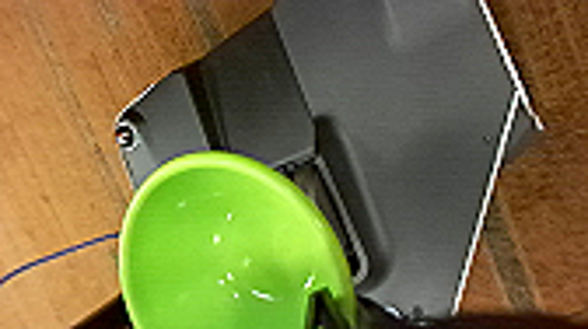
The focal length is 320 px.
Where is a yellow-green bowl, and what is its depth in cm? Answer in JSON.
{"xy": [232, 246], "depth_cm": 15.8}
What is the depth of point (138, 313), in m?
0.139
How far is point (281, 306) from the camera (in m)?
0.150
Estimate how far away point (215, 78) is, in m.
0.556
